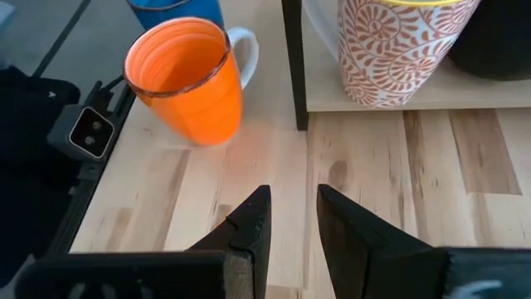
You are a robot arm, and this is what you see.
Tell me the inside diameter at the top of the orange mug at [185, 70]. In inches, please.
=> 3.2
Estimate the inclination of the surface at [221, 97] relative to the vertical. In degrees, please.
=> 1
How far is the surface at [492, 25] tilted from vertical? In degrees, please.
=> 1
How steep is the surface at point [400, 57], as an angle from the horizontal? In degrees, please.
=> 86
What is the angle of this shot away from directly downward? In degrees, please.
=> 30
